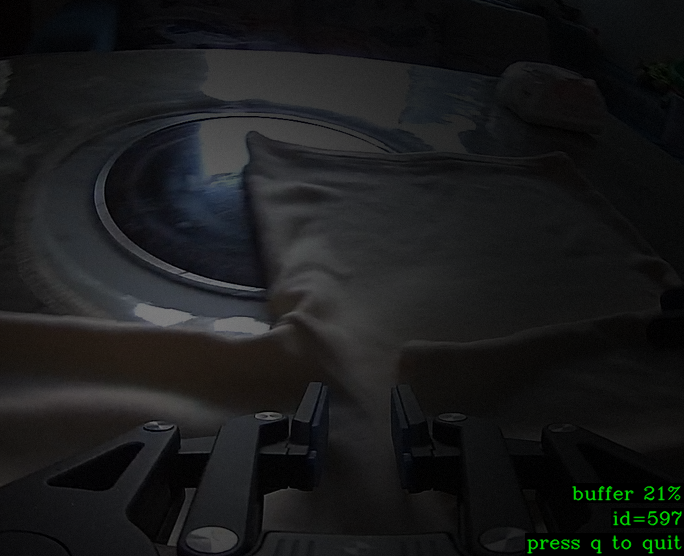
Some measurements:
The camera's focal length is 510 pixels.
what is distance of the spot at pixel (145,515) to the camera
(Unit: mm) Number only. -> 69
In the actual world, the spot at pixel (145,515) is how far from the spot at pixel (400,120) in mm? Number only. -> 442
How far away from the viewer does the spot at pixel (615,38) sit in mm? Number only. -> 2267
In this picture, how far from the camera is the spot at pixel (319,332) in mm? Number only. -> 192
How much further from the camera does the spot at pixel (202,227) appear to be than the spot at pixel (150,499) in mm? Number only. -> 203
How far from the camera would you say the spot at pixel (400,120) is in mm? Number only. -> 460
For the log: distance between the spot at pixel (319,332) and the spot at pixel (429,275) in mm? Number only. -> 96
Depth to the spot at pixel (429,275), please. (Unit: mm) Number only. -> 267
